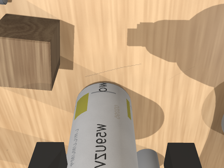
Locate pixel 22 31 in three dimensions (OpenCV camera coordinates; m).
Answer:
(-0.075, -0.044, 0.211)

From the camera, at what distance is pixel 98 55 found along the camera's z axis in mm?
264

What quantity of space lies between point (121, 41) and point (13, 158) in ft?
0.777

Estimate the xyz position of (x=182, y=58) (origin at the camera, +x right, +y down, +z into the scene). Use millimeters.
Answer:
(77, -27, 267)

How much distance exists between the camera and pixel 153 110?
0.310 m

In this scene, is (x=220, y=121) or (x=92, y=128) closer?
(x=92, y=128)

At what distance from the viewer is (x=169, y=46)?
0.845ft

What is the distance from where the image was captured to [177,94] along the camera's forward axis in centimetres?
29.5

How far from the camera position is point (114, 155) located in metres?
0.200

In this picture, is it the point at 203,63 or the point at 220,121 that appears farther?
the point at 220,121

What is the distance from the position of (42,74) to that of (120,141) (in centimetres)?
9.0

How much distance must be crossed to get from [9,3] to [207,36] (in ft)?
0.639

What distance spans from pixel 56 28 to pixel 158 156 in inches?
9.40

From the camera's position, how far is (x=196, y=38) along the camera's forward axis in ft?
0.829

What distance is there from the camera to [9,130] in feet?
1.075

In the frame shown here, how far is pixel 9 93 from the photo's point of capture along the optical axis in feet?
0.962
